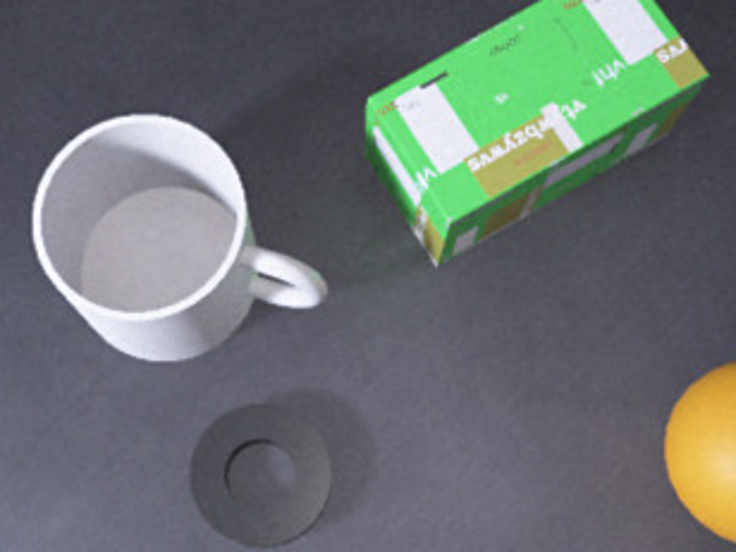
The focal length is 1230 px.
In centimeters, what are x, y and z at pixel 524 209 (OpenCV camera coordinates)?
(7.2, -3.1, 59.0)

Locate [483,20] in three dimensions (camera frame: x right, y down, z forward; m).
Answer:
(0.057, -0.128, 0.632)

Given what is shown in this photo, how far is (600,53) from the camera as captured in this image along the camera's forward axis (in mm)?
551

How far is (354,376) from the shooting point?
58.5 centimetres

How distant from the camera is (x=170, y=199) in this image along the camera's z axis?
23.66 inches

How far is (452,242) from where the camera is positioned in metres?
0.569

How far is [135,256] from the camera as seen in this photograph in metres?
0.593

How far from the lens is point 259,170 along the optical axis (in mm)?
610

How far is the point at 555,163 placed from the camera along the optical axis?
540 millimetres

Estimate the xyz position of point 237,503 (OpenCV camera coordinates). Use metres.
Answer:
(-0.058, 0.102, 0.550)

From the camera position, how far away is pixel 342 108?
2.031ft

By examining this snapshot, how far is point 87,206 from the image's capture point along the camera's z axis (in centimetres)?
57.1
